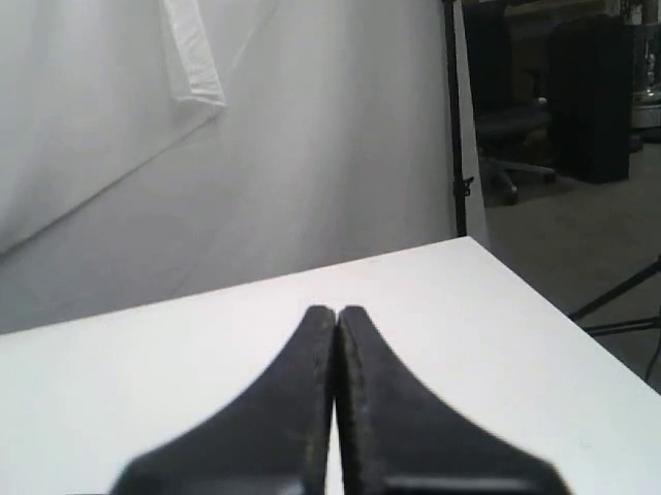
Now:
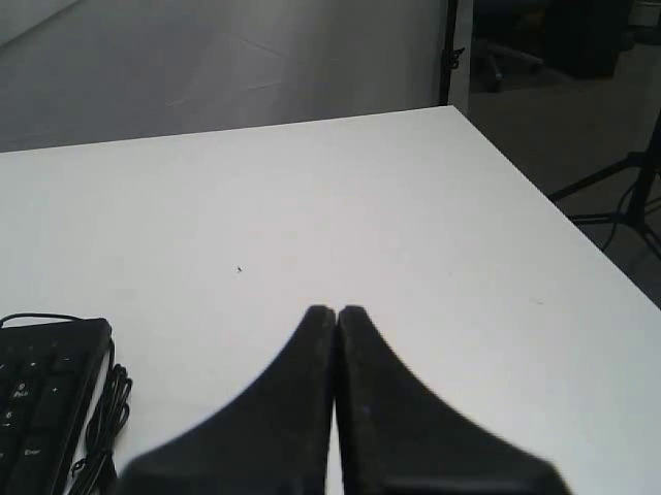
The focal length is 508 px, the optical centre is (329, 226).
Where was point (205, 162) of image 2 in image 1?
[236, 318]
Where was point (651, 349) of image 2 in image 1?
out of view
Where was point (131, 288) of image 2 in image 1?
hidden
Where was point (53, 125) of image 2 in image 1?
[95, 290]
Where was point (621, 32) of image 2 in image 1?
[626, 137]
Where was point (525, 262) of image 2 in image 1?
[563, 403]
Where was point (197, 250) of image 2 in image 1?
hidden
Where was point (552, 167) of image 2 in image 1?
[585, 274]
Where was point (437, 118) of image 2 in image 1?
[454, 252]
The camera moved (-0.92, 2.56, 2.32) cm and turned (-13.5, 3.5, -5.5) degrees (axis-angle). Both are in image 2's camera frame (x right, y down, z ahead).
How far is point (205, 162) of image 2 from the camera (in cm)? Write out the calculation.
Same point in image 1: (236, 318)
Lens distortion: small
With the camera's turn undone = (236, 318) rotated by (13.5, -3.5, 5.5) degrees = (202, 187)
Shift in y = 187 - 162 = 25 px
Pixels from centre = 187 - 226 = -39 px
Depth = (focal length × move down - pixels from centre × move ahead) / shift = (508 × 2.56 - (-39) × 2.32) / 25 = (1300.48 - (-90.48)) / 25 = 1390.96 / 25 = 55.6 cm
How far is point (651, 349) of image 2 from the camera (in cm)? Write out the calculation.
Same point in image 1: out of view, so can't triangulate
Depth by eye ≈ 32.6 cm
